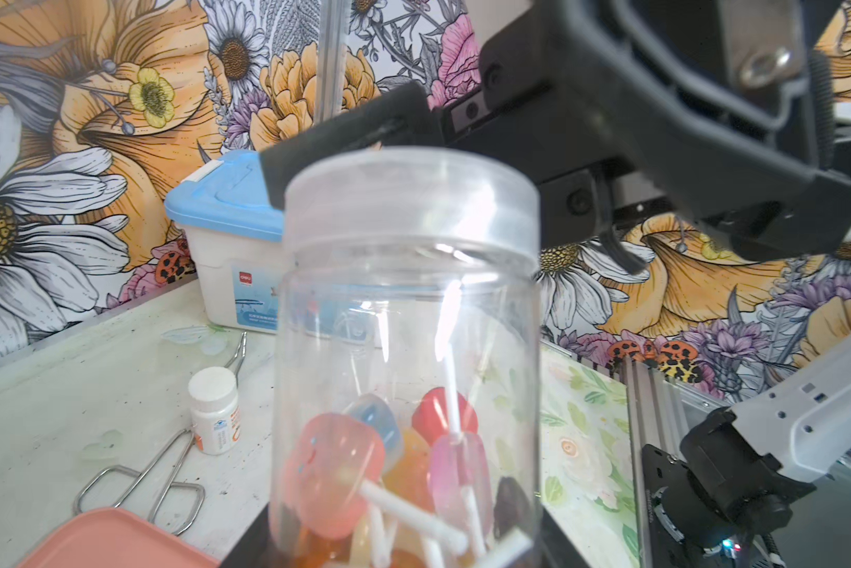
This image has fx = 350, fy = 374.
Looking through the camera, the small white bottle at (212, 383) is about 344 millimeters away.
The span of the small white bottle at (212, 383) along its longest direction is 88 millimeters.
